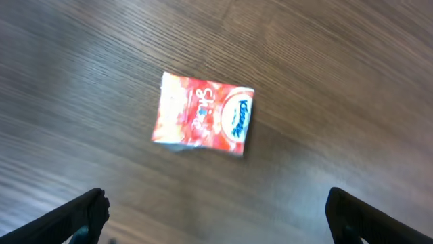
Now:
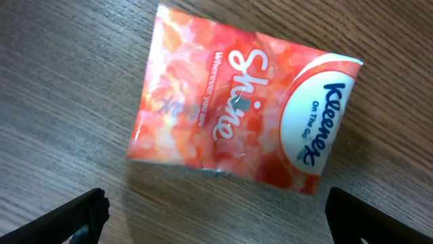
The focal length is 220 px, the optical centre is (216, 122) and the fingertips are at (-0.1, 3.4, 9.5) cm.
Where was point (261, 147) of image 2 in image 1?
[214, 130]
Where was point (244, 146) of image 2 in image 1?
[206, 130]
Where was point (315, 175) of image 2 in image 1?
[240, 141]
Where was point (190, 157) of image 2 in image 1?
[182, 138]
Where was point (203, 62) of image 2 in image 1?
[185, 95]
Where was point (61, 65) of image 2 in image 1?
[105, 101]
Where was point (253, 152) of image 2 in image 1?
[211, 133]
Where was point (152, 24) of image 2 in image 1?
[155, 77]
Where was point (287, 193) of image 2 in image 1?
[229, 154]
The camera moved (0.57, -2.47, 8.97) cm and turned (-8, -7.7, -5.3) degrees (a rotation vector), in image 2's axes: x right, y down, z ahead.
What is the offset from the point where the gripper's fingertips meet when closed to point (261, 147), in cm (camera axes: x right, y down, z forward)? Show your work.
Match in image 1: (214, 130)
Lens distortion: small
Corrected for the turn = (214, 130) rotated by (8, 7.7, 5.3) degrees = (244, 100)
Shift in y = 100 - 147 = -47 px
Pixels from centre = 100 - 122 = -22 px
Depth = (focal length * move down - pixels from centre * move ahead) / shift = (220 * (-2.47) - (-22) * 8.97) / (-47) = (-543.4 - (-197.34)) / (-47) = -346.06 / (-47) = 7.4 cm
Right of the camera = (x - centre x) * depth / focal length = (261 - 216) * 7.4 / 220 = 1.5 cm
Down from the camera = (y - centre y) * depth / focal length = (147 - 122) * 7.4 / 220 = 0.8 cm
Offset = (right, down, depth) - fingertips = (1.5, 0.8, 7.4) - (-0.1, 3.4, 9.5) = (1.6, -2.6, -2.1) cm
Between the fingers? no
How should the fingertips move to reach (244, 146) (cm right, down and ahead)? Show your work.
Match in image 1: (206, 130)
Lens distortion: small
Corrected for the turn = (206, 130) rotated by (8, 7.7, 5.3) degrees = (236, 100)
Shift in y = 100 - 146 = -46 px
Pixels from centre = 100 - 122 = -22 px
Depth = (focal length * move down - pixels from centre * move ahead) / shift = (220 * (-2.47) - (-22) * 8.97) / (-46) = (-543.4 - (-197.34)) / (-46) = -346.06 / (-46) = 7.5 cm
Right of the camera = (x - centre x) * depth / focal length = (244 - 216) * 7.5 / 220 = 1.0 cm
Down from the camera = (y - centre y) * depth / focal length = (146 - 122) * 7.5 / 220 = 0.8 cm
Offset = (right, down, depth) - fingertips = (1.0, 0.8, 7.5) - (-0.1, 3.4, 9.5) = (1.1, -2.6, -2.0) cm
Between the fingers? no
